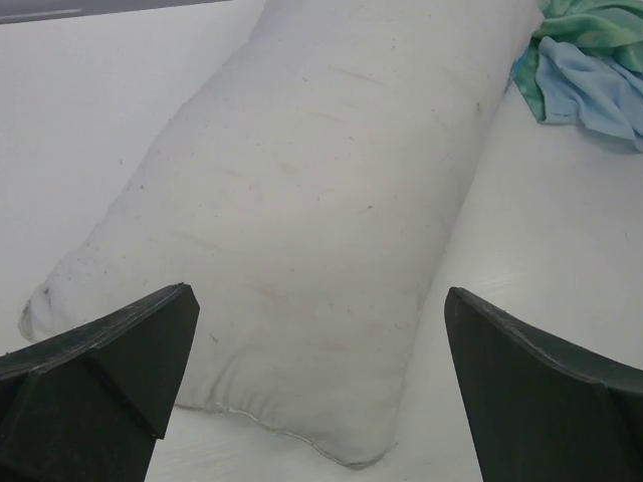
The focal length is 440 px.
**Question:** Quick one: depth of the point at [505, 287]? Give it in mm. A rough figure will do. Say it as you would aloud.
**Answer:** five hundred seven millimetres

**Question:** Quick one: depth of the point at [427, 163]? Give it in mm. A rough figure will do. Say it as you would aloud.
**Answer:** three hundred sixty-two millimetres

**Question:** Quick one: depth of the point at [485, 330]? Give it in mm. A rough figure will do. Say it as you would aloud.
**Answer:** one hundred eight millimetres

